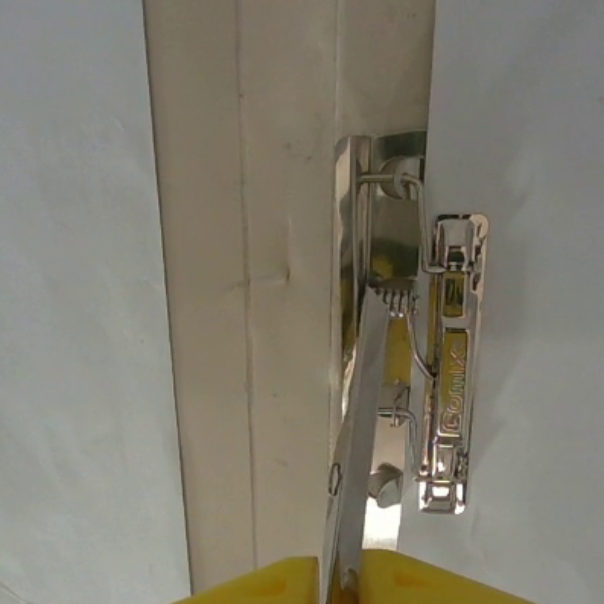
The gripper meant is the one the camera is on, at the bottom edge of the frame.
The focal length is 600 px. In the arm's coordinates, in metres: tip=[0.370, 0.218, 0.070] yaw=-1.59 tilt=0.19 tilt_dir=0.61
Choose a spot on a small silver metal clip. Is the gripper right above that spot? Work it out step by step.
Small silver metal clip: at (446, 371)
Where the gripper would land: (340, 581)
Error right in the image ~ 0.019 m
Error up in the image ~ 0.019 m
Image right, in the arm's axes = (cos(yaw), sin(yaw)) = (cos(-1.59), sin(-1.59)) = (-0.019, -1.000)
Image up, in the arm's axes = (-sin(yaw), cos(yaw)) = (1.000, -0.019)
Move = error right * image right + error up * image up = 0.019 * (-0.019, -1.000) + 0.019 * (1.000, -0.019) = (0.019, -0.019) m
New position = tip + move = (0.370, 0.218) + (0.019, -0.019) = (0.389, 0.199) m
Distance to move = sqrt(0.019**2 + (-0.019)**2) = 0.027 m
Lined up (within 0.02 m)? 0.027 >= 0.02, so no
